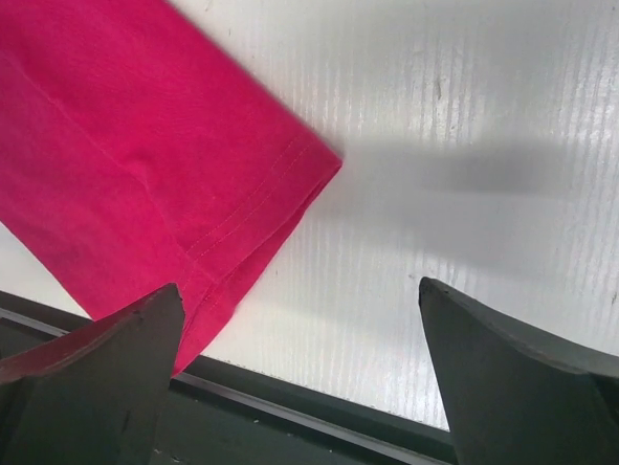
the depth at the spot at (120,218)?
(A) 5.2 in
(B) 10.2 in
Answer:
(B) 10.2 in
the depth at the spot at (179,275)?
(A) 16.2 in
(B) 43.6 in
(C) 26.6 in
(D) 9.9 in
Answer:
(D) 9.9 in
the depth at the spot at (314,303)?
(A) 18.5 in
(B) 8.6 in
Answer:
(B) 8.6 in
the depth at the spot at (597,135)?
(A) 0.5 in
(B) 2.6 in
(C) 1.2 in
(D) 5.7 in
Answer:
(D) 5.7 in
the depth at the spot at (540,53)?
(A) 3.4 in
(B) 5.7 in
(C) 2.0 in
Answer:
(B) 5.7 in
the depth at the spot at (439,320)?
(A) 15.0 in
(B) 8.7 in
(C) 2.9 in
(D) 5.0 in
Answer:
(D) 5.0 in
